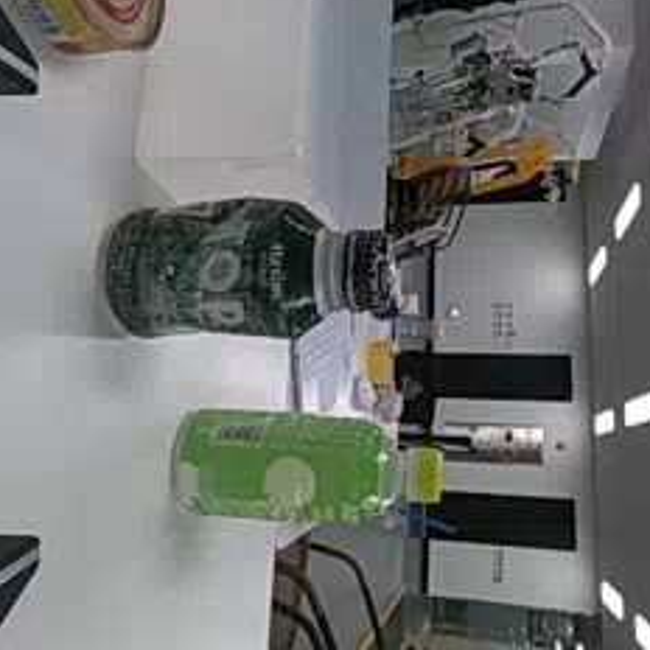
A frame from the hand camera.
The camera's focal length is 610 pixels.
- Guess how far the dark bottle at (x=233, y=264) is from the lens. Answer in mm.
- 269 millimetres
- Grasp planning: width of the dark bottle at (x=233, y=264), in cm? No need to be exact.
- 6 centimetres
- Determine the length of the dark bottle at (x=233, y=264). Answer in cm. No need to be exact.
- 14 centimetres
